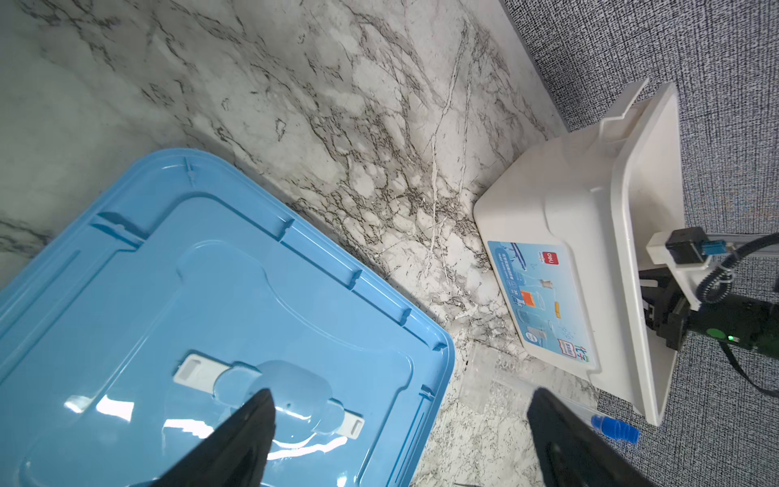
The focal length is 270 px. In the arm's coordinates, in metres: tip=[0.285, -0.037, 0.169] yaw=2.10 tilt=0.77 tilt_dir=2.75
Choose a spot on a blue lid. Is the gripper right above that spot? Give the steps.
Blue lid: pixel (190, 300)
Where the gripper would land: (278, 312)
Offset right in the image ~ -0.055 m
Offset up in the image ~ 0.016 m
Image right, in the arm's axes = (cos(yaw), sin(yaw)) = (cos(2.10), sin(2.10)) = (-0.505, 0.863)
Image up, in the arm's axes = (-sin(yaw), cos(yaw)) = (-0.863, -0.505)
Move = offset right * image right + offset up * image up = -0.055 * (-0.505, 0.863) + 0.016 * (-0.863, -0.505) = (0.014, -0.056) m
Goal = tip + move = (0.285, -0.037) + (0.014, -0.056) = (0.299, -0.093) m
Length of the move = sqrt(0.014**2 + (-0.056)**2) = 0.058 m
Lined up (within 0.02 m)? 0.058 >= 0.02, so no
